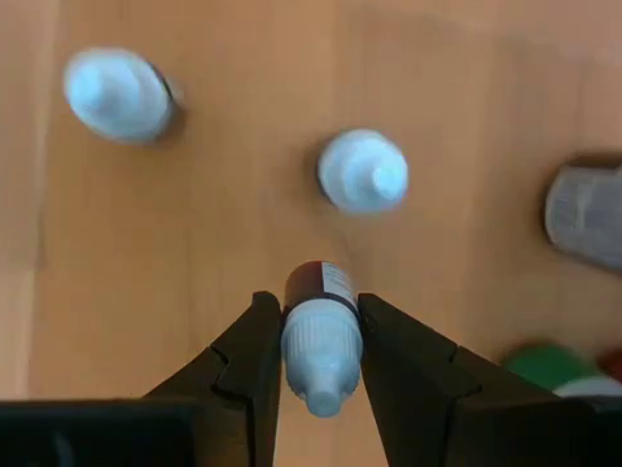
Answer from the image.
[request] Going by depth from the camera, is the spot at pixel x=493, y=258 the nearer one relative to the spot at pixel x=90, y=190? Format: JSON
[reply] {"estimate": false}
[request] Depth of the spot at pixel x=31, y=339 from the viewer? (in cm) Roughly is fine. Format: JSON
[reply] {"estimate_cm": 12}
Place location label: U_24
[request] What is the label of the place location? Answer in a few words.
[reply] U_24
[request] closest to cam between the spot at pixel x=196, y=230 and the white cap seen at x=319, y=349? Format: JSON
[reply] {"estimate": "white cap seen at x=319, y=349"}
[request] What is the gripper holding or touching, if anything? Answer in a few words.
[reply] A small brown bottle with a white cap.
[request] quick q: the spot at pixel x=459, y=70 under 30 centimetres from the cam? Format: JSON
[reply] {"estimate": true}
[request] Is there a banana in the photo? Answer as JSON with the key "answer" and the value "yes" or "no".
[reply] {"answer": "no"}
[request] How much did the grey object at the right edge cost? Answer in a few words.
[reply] Can't tell from the photo.
